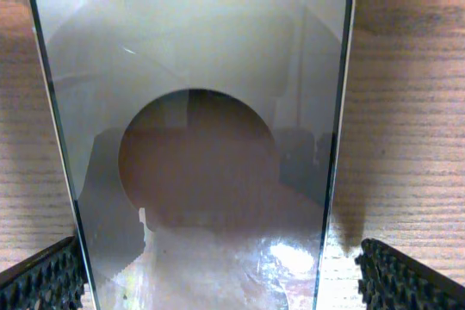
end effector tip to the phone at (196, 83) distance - 5.8 cm
